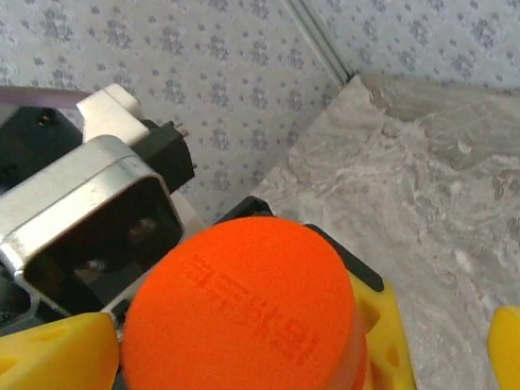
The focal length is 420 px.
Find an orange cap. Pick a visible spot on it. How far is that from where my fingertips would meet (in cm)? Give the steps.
Where the fingertips would meet: at (303, 329), depth ≈ 9.3 cm
Orange cap: at (244, 337), depth ≈ 7.8 cm
Forward = object depth − fingertip depth = 7.8 − 9.3 = -1.5 cm
Right of the fingertips ≈ -1.1 cm
Down from the fingertips ≈ -0.4 cm
Distance = √(forward² + right² + down²) = √((-1.5)² + (-1.1)² + (-0.4)²) = 1.9 cm
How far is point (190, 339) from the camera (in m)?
0.078
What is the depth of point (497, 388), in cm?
38.6
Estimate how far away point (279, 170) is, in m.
0.811
